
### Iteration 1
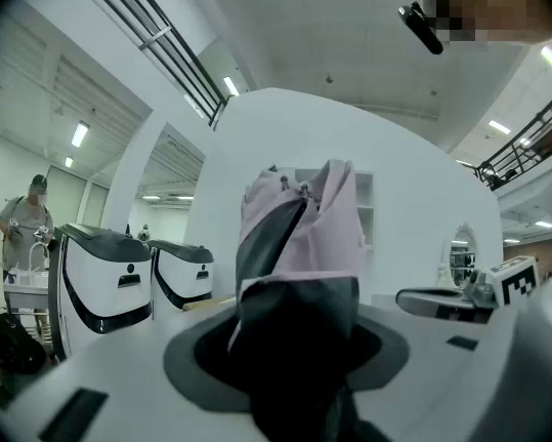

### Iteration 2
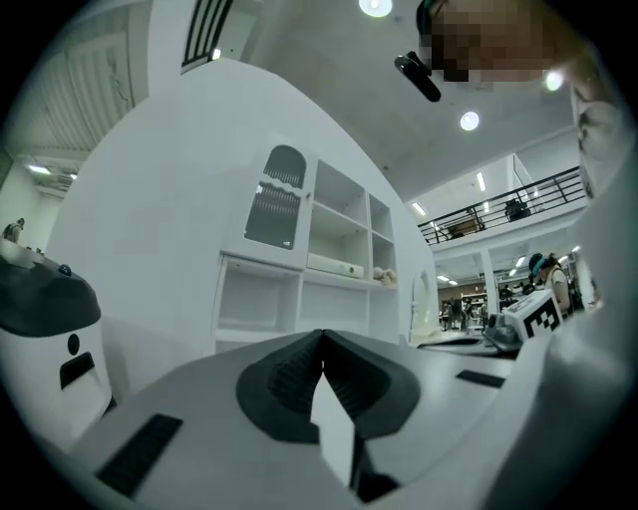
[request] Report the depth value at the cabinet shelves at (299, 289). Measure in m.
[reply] 0.54 m.
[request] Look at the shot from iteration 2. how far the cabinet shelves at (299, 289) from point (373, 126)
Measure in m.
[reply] 5.18 m.
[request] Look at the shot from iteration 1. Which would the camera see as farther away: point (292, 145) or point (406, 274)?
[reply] Point (292, 145).
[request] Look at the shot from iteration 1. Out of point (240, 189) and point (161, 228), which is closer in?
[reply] Point (240, 189).
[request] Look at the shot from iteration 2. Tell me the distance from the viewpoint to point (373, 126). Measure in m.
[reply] 3.51 m.
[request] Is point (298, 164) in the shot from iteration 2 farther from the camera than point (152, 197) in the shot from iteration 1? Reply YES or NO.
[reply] NO.
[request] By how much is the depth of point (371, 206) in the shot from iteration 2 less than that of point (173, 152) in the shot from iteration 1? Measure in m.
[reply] 1.23 m.
